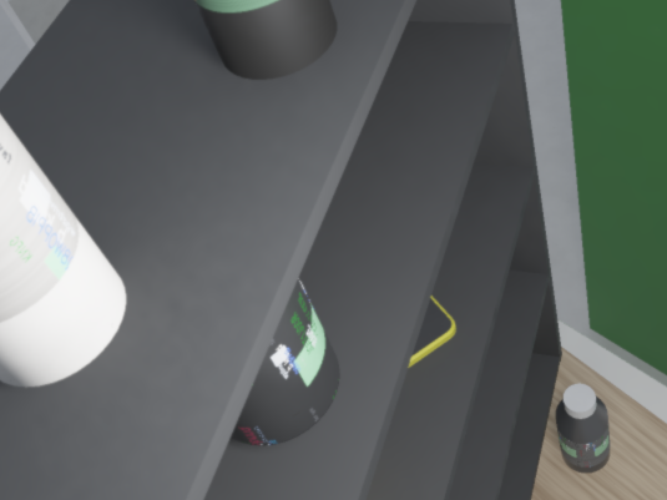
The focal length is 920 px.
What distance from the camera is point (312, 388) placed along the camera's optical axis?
0.472 metres

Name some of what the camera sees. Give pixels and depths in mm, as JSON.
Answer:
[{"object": "bottle", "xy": [582, 429], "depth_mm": 864}]

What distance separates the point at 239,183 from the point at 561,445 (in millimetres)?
623

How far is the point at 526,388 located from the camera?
3.247 ft

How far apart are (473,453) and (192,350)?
1.633ft

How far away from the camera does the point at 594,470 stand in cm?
92.2

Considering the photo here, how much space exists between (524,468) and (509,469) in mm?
15

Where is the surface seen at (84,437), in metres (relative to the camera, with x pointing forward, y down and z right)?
(0.337, 0.066, -0.088)

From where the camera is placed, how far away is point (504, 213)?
747 millimetres

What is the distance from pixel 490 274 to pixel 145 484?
1.446ft

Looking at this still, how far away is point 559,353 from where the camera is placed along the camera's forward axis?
0.997 metres

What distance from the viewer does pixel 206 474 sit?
12.64 inches

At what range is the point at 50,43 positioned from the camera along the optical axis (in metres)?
0.502

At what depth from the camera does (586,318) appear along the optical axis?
5.970 ft

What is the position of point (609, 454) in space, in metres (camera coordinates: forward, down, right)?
(0.922, 0.207, 0.279)
